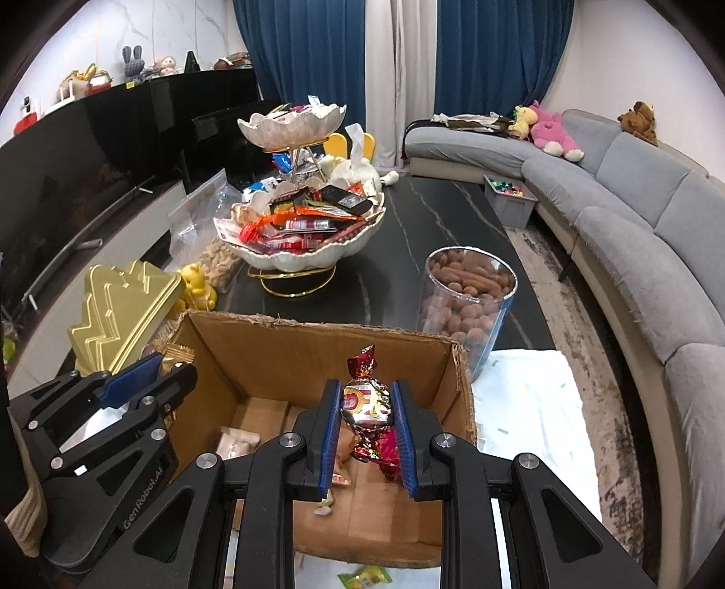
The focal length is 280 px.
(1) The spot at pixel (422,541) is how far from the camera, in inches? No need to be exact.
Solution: Roughly 7 in.
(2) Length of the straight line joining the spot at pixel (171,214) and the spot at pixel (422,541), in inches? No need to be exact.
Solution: Roughly 22 in.
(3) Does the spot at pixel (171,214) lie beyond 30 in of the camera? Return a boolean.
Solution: False
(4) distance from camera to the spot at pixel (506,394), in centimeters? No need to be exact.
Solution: 31 cm, roughly.
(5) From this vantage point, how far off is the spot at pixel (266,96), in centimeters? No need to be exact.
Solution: Looks like 187 cm.
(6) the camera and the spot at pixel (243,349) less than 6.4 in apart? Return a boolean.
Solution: False
